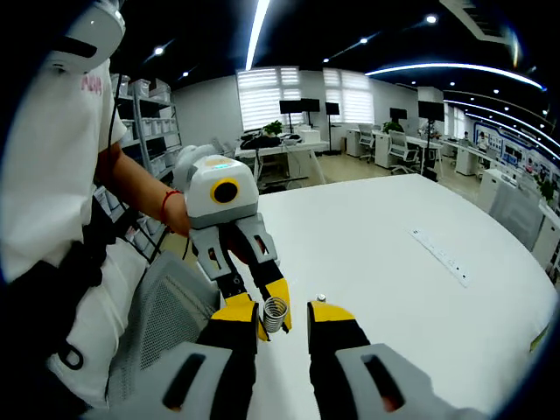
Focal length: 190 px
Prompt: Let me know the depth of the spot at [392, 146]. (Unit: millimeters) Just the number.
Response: 3048

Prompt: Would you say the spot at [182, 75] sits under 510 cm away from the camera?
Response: Yep

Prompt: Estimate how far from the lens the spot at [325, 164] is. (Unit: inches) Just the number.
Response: 157.0

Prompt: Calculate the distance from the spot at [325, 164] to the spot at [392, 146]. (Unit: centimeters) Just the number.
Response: 157.6

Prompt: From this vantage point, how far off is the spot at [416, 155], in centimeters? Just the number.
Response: 281.2

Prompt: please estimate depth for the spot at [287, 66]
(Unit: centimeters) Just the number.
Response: 359.5

